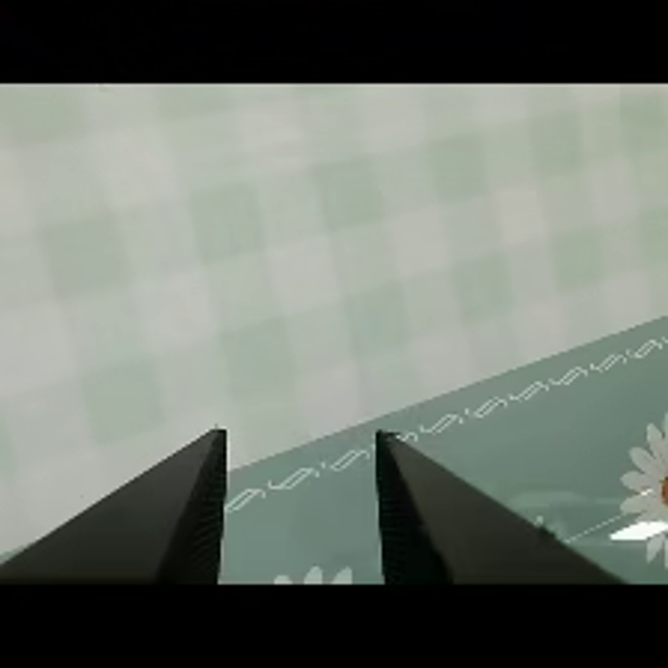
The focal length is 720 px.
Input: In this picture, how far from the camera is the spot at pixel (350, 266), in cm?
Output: 42.4 centimeters
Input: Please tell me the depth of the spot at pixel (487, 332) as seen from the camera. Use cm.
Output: 46.3 centimeters
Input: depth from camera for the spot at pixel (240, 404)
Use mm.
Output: 406 millimeters
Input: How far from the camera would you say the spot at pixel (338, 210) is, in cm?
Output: 41.9 centimeters
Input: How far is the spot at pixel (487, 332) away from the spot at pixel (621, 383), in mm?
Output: 121 millimeters
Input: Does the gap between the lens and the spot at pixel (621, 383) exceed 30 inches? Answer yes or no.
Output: No
